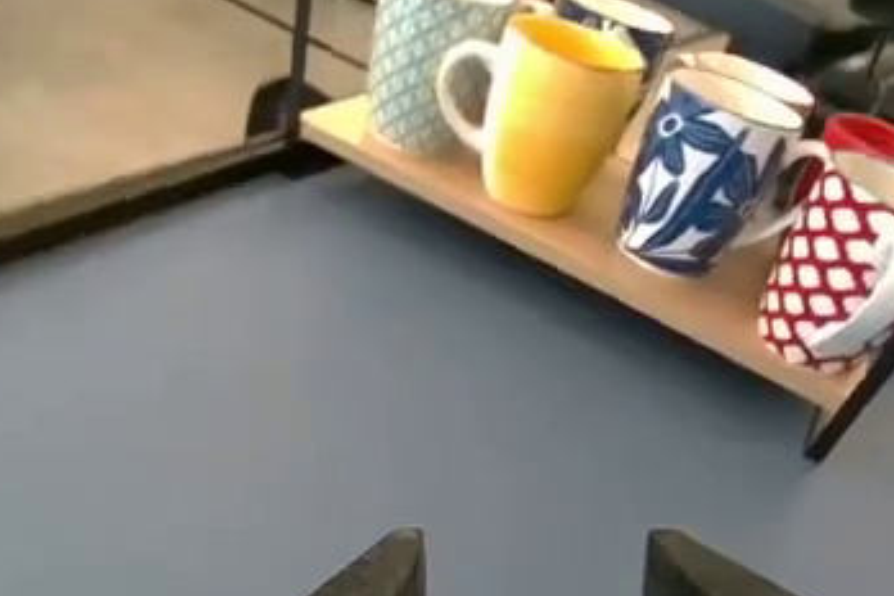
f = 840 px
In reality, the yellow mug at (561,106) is 11.7 centimeters wide.
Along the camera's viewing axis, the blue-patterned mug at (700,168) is 47.0 centimeters out.
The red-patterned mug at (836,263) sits 42.8 centimeters from the camera.
